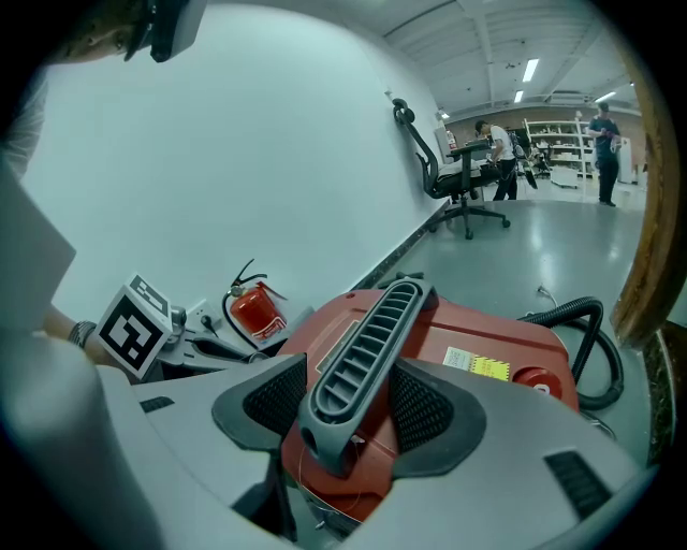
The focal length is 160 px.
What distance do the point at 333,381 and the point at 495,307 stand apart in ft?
2.502

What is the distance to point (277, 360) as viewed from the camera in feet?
0.288

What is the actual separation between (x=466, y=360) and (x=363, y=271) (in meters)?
0.817

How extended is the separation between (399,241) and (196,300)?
1165 millimetres

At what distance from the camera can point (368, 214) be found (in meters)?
0.880

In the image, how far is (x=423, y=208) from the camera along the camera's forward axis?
4.396 feet

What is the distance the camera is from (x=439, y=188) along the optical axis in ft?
3.326

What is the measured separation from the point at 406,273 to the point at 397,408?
0.960m

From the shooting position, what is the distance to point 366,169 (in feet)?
2.731

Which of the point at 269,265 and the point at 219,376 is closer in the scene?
the point at 219,376

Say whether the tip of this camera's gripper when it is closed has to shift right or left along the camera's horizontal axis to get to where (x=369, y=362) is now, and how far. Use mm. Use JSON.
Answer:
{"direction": "right", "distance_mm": 22}

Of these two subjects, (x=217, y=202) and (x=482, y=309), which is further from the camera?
(x=482, y=309)

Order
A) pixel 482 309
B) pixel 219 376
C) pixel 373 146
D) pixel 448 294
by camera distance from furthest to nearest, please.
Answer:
1. pixel 373 146
2. pixel 448 294
3. pixel 482 309
4. pixel 219 376

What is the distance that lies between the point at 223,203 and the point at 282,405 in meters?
0.601

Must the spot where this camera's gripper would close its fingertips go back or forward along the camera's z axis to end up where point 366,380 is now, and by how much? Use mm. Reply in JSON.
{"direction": "back", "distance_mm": 28}

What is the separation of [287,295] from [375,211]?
683 millimetres

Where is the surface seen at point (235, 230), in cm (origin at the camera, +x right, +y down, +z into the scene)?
(-37.1, -15.5, 47.4)

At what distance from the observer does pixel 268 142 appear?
486mm

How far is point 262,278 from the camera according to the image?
21.84 inches

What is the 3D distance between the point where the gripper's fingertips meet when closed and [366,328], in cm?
2.8

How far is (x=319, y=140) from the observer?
2.036ft

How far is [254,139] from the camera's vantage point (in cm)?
44.9

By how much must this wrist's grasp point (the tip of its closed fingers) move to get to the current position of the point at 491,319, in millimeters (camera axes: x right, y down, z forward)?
(131, -16, 2)

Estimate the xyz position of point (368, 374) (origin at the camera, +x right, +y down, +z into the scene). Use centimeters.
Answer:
(1.3, 5.4, 8.1)

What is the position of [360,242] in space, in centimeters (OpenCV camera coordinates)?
(7.8, -18.5, 86.3)

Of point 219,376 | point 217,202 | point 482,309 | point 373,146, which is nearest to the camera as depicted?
point 219,376

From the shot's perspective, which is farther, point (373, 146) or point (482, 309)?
point (373, 146)
